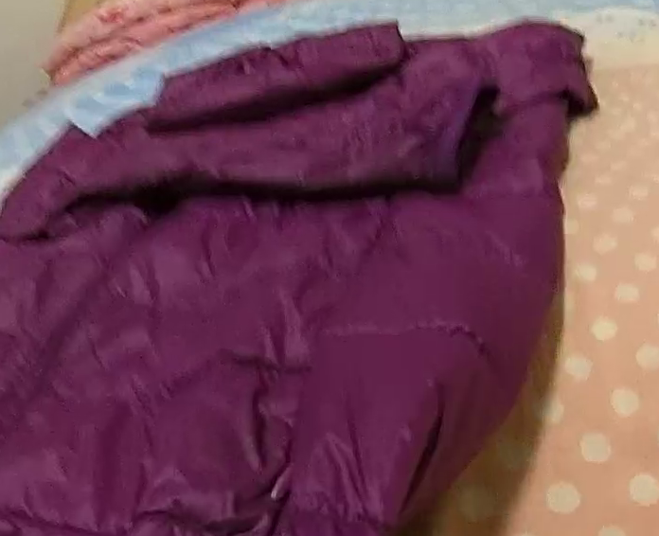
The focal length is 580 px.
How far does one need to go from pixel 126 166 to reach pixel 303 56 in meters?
0.14

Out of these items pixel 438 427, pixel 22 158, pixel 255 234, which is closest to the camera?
pixel 438 427

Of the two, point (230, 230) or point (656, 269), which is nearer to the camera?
point (656, 269)

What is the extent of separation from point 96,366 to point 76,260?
109 mm

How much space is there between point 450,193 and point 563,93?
12.6 cm

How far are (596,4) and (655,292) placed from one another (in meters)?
0.57

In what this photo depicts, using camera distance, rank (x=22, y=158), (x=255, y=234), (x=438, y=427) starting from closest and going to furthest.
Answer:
(x=438, y=427), (x=255, y=234), (x=22, y=158)

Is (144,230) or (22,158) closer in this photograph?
(144,230)

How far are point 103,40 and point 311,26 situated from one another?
94.8 centimetres

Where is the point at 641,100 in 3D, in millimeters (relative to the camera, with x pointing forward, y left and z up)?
(318, -191, 116)

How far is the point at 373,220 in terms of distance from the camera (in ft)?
0.81

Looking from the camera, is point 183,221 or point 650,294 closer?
point 650,294

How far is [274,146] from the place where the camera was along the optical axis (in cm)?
32.0

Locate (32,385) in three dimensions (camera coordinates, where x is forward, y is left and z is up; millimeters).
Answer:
(237, 136, -48)

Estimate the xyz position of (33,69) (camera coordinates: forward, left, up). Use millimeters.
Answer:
(2079, 1180, 882)

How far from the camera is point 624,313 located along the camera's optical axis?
176 millimetres

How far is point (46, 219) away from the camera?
14.87 inches

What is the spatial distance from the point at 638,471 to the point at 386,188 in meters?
0.16

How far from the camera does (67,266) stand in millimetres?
316

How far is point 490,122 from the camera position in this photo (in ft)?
0.93

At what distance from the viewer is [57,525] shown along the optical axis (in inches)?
6.27

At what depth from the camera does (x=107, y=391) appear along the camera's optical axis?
0.21m

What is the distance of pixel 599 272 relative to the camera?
0.641 feet
